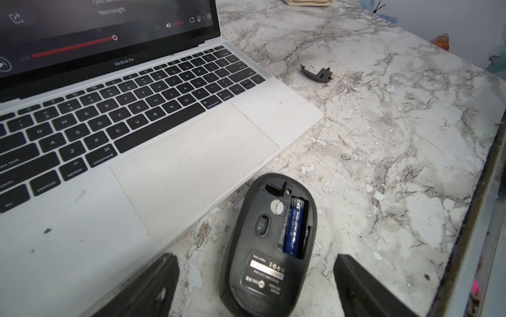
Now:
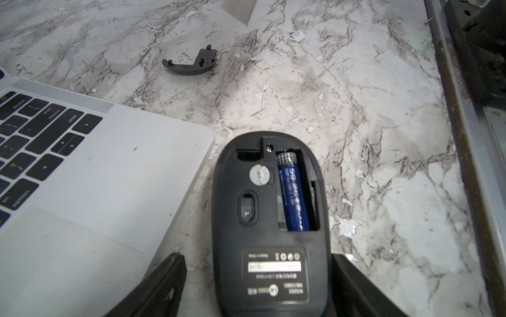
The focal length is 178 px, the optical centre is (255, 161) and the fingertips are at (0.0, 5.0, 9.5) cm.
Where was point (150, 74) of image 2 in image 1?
[289, 68]
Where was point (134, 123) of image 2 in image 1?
[281, 90]
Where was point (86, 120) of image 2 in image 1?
[257, 77]
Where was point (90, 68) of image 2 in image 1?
[257, 50]
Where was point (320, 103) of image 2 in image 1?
[389, 133]
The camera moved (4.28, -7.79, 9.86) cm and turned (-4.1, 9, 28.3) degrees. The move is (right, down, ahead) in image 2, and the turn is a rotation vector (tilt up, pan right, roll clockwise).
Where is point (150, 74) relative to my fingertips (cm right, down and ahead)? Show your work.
Same point in image 1: (289, 68)
Lens distortion: small, but non-square pixels can throw off triangulation
Depth ≈ 18.5 cm
Right of the camera ≈ -11.0 cm
Down from the camera ≈ -8.5 cm
From the fingertips = (right, down, depth) - fingertips = (-11.0, -8.5, 18.5) - (0.0, 5.0, 9.5) = (-11.0, -13.5, 9.0) cm
Between the fingers? no
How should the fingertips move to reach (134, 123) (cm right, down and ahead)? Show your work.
Same point in image 1: (281, 90)
Lens distortion: small, but non-square pixels can throw off triangulation
Depth ≈ 14.2 cm
Right of the camera = (x - centre x) · depth / focal length = (134 - 255) · 14.2 / 178 = -9.7 cm
Down from the camera = (y - centre y) · depth / focal length = (123 - 161) · 14.2 / 178 = -3.0 cm
From the fingertips = (right, down, depth) - fingertips = (-9.7, -3.0, 14.2) - (0.0, 5.0, 9.5) = (-9.7, -8.0, 4.7) cm
Between the fingers? no
